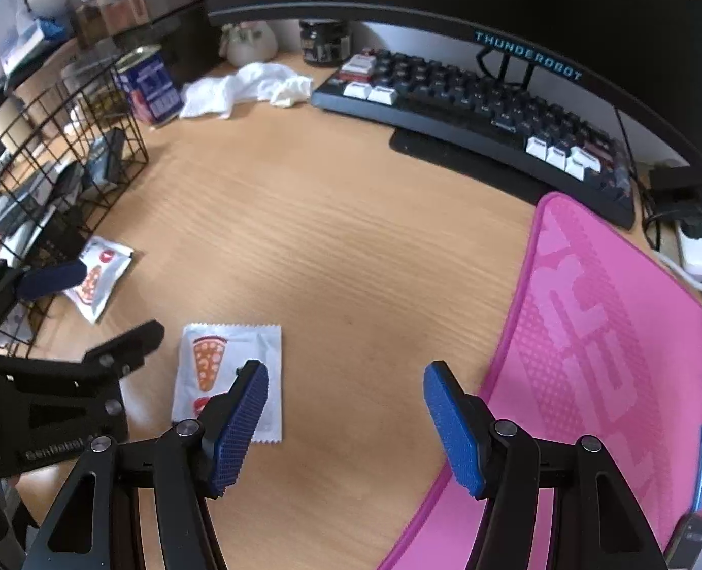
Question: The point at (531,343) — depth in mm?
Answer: 145 mm

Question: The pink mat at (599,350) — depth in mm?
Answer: 139 mm

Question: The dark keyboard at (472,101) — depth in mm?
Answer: 215 mm

